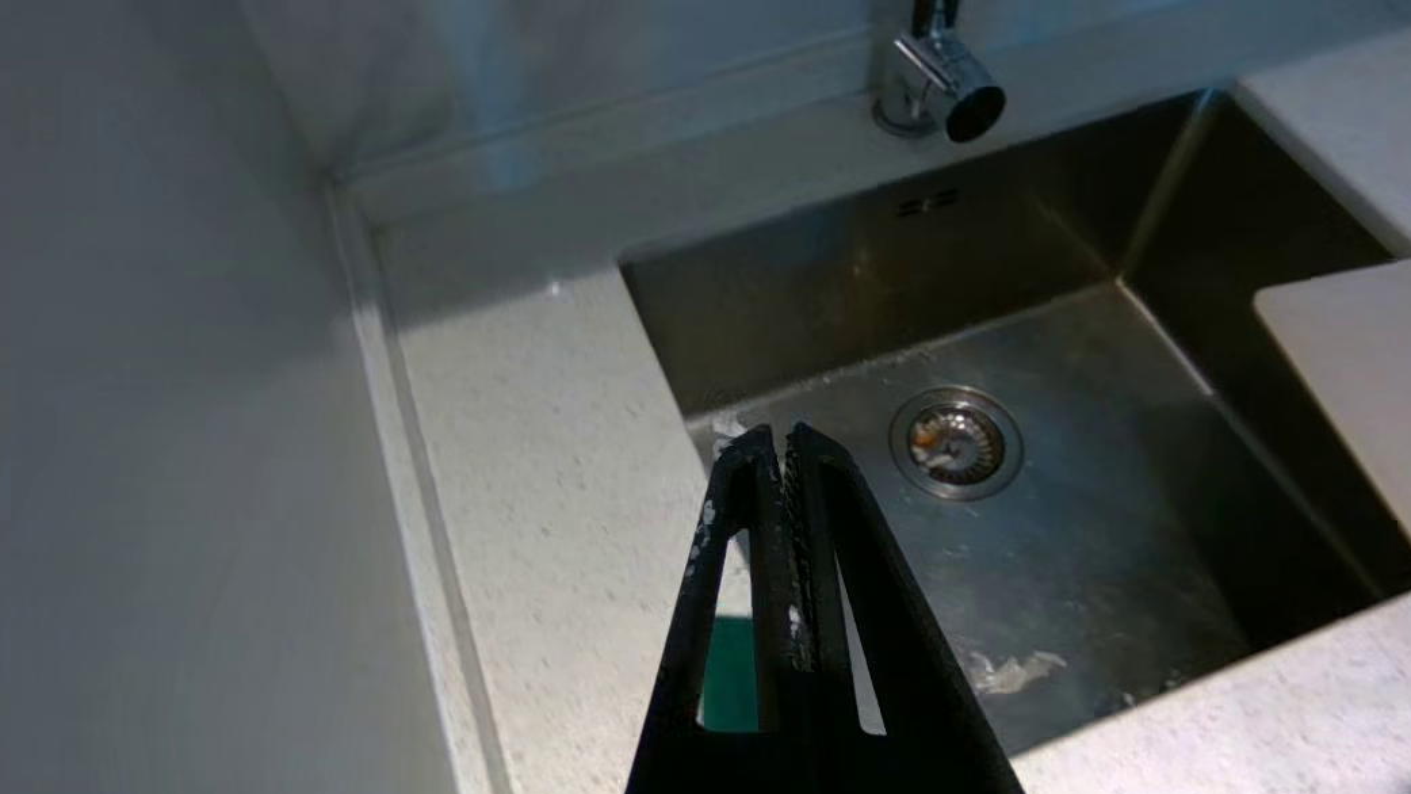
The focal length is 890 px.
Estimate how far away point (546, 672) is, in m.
0.441
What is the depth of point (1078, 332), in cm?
81.5
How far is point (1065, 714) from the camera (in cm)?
64.6
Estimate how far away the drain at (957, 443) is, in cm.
77.5
